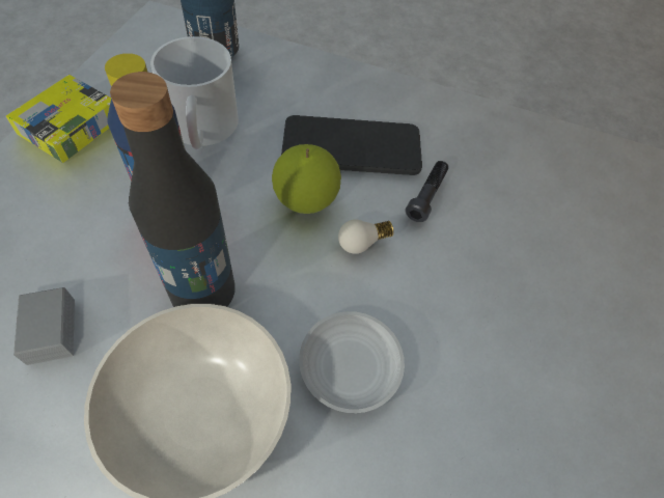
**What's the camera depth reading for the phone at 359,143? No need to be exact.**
573 millimetres

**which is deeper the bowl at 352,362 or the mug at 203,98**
the mug

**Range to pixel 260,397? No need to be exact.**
406 millimetres

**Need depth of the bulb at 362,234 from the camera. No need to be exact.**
477 millimetres

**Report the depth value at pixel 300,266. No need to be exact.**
490 millimetres

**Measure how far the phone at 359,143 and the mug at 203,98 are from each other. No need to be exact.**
176 millimetres

